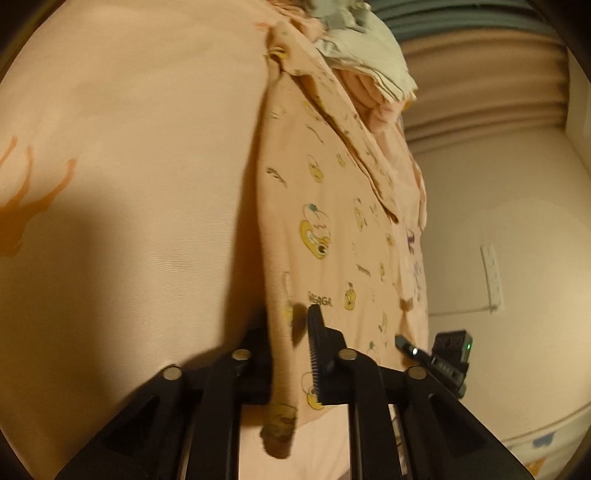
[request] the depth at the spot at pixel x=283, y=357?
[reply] Estimated at 7.9 cm.
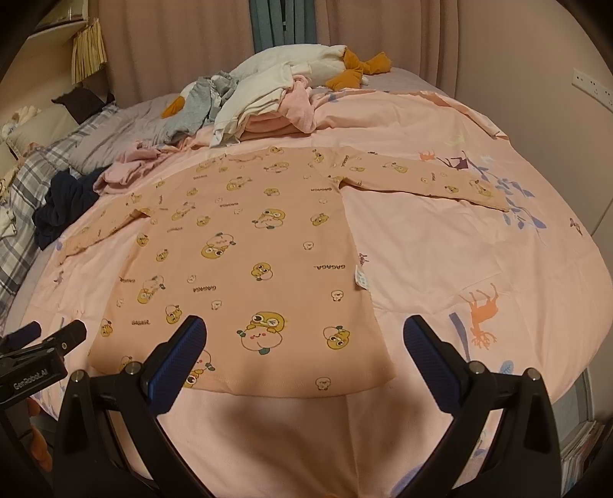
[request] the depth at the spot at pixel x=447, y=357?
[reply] Estimated at 7.0 cm.
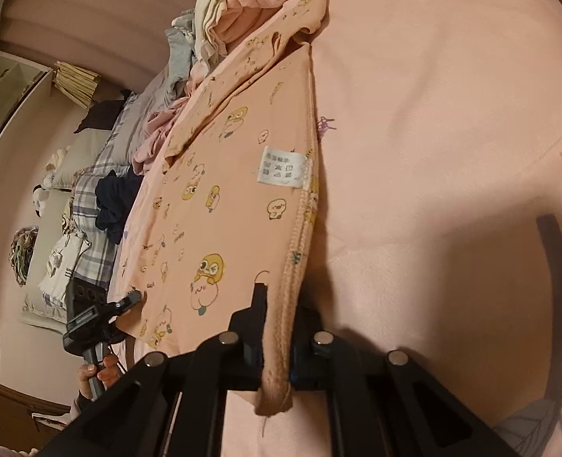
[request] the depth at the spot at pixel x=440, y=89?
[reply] Estimated at 8.2 cm.
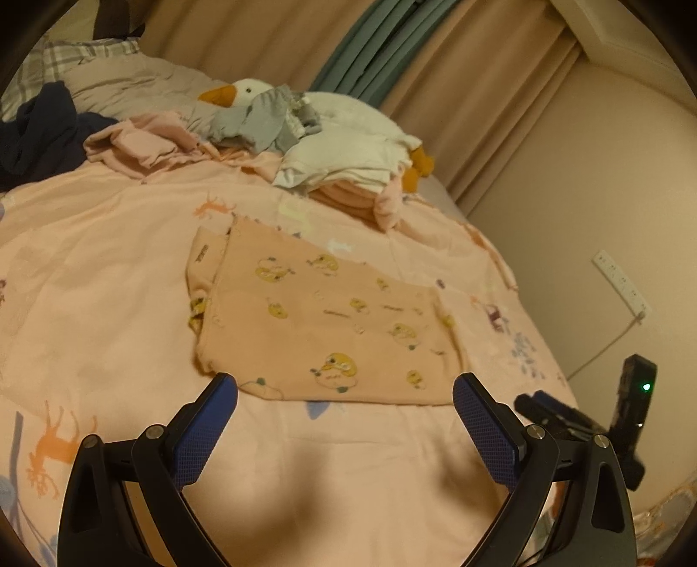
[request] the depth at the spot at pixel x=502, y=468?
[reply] Estimated at 6.3 cm.
